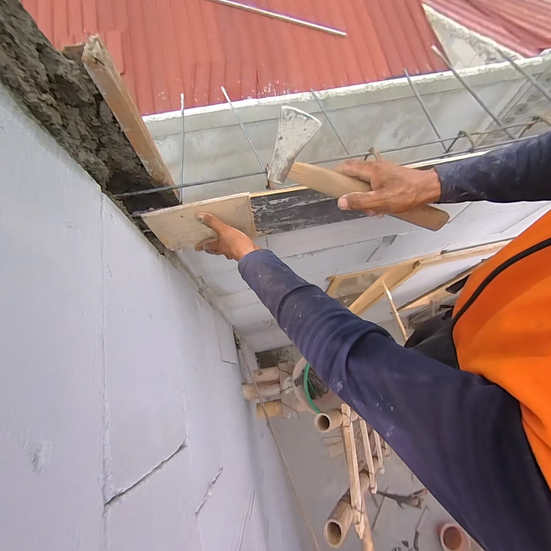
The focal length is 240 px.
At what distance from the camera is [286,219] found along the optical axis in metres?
0.538

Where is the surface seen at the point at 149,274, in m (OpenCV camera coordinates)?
(-0.215, -0.001, 0.408)

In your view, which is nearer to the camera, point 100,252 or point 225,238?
point 100,252

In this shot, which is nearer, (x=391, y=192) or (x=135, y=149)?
(x=391, y=192)

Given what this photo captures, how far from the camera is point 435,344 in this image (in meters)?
0.490

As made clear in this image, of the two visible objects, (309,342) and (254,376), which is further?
(254,376)

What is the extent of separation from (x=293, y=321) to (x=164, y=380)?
0.684 ft

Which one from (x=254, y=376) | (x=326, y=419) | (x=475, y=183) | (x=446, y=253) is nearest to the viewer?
(x=475, y=183)

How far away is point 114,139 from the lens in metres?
0.373

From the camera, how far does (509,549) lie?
12.6 centimetres

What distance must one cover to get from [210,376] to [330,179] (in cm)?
56.6

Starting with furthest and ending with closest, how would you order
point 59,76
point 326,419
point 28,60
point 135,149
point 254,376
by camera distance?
1. point 254,376
2. point 326,419
3. point 135,149
4. point 59,76
5. point 28,60

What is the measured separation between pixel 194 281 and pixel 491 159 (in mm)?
667

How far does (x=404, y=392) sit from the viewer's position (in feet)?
0.681

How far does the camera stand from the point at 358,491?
0.736 metres

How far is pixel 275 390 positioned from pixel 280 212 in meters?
0.999

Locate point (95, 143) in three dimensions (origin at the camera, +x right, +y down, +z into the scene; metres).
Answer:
(-0.260, -0.192, 0.348)

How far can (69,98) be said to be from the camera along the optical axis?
293mm

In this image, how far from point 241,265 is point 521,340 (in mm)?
361

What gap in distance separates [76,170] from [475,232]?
1265 mm

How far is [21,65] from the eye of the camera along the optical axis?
0.226 metres

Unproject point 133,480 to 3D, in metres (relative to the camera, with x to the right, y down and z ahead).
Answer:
(-0.144, 0.208, 0.243)

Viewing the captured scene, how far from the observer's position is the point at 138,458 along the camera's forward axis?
261 millimetres
